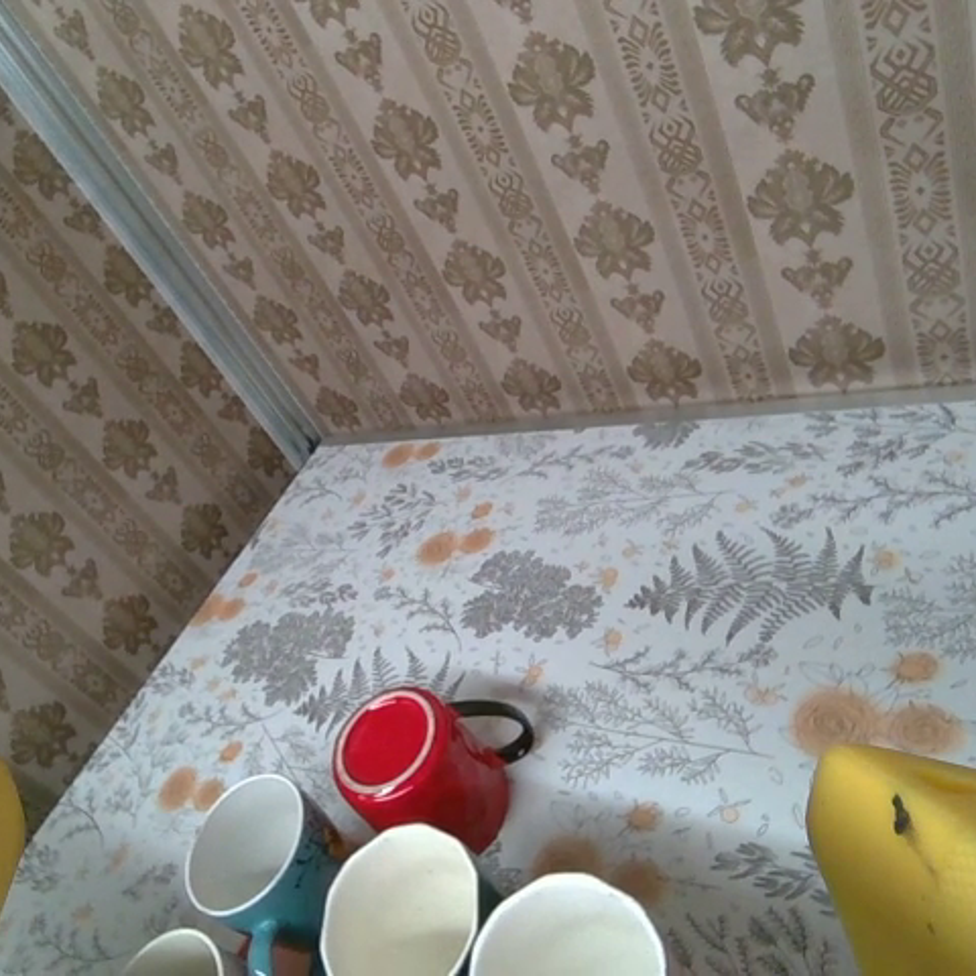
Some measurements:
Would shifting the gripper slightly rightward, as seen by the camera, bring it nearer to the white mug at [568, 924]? yes
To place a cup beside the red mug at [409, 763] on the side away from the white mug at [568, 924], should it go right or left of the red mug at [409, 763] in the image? left
